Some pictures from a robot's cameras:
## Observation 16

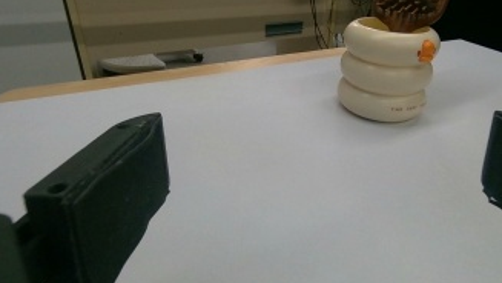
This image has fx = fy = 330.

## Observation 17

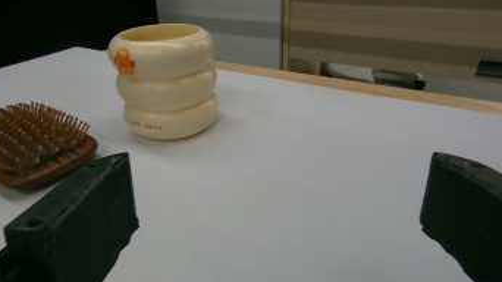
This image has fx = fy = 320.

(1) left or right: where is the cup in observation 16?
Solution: right
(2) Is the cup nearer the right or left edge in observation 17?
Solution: left
